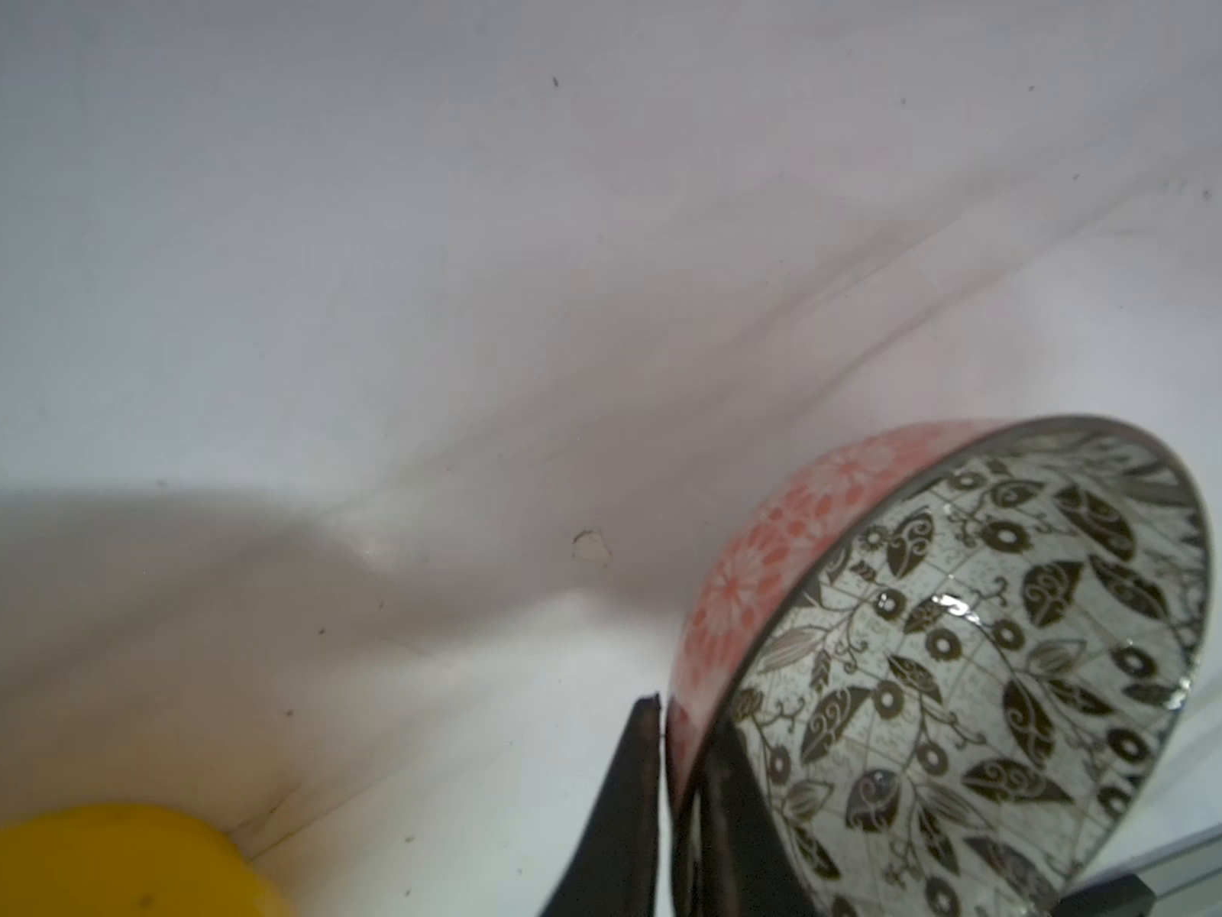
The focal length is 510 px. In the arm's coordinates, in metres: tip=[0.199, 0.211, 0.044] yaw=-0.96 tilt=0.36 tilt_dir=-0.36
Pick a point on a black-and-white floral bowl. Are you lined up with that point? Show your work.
Black-and-white floral bowl: pixel (990, 635)
Spot straight below the gripper: (626, 615)
Error right in the picture ≈ 0.090 m
Error up in the picture ≈ -0.008 m
Picture right, in the arm's axes = (cos(yaw), sin(yaw)) = (cos(-0.96), sin(-0.96)) = (0.574, -0.819)
Picture up, in the arm's axes = (-sin(yaw), cos(yaw)) = (0.819, 0.574)
Move = error right × picture right + error up × picture up = 0.090 × (0.574, -0.819) + (-0.008) × (0.819, 0.574) = (0.045, -0.078) m
Target = tip + move = (0.199, 0.211) + (0.045, -0.078) = (0.244, 0.133) m
Length of the move = √(0.045² + (-0.078)²) = 0.090 m
Lined up (within 0.02 m)? 0.090 ≥ 0.02, so no
